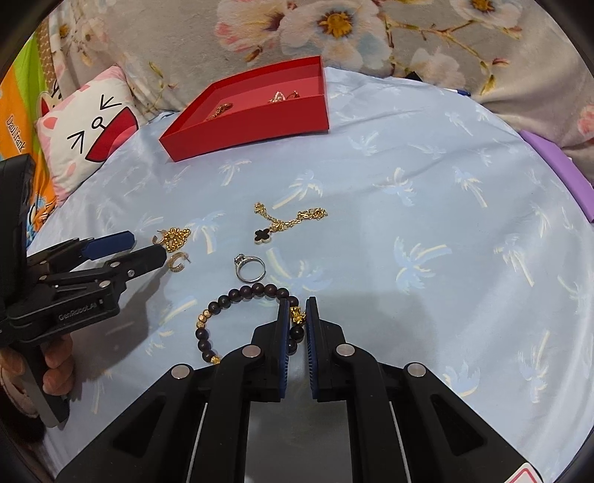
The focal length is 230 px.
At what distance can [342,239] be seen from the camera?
0.529 feet

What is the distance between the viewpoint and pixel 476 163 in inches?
7.70

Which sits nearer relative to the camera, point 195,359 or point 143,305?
point 195,359

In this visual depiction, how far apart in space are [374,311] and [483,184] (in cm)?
19.4

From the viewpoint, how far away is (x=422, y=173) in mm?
194

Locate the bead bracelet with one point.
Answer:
(238, 294)

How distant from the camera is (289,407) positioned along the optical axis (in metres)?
0.10

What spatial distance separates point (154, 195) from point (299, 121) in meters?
0.21

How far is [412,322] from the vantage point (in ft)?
0.38

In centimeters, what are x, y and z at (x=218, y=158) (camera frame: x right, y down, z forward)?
(-10.6, -12.1, 27.4)

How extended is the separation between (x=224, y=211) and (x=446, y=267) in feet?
0.61

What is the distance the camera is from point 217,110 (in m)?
0.36

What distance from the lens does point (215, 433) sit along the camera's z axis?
0.04 meters

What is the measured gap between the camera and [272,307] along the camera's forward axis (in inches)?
5.39

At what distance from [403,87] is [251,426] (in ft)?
1.53

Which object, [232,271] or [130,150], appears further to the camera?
[130,150]

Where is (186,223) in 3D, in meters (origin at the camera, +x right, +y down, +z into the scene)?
(-0.108, -0.026, 0.202)

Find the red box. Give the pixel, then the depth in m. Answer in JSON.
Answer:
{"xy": [253, 123], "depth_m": 0.249}

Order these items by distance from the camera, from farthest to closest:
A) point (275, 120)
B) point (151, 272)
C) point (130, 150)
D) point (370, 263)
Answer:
point (130, 150) → point (275, 120) → point (151, 272) → point (370, 263)
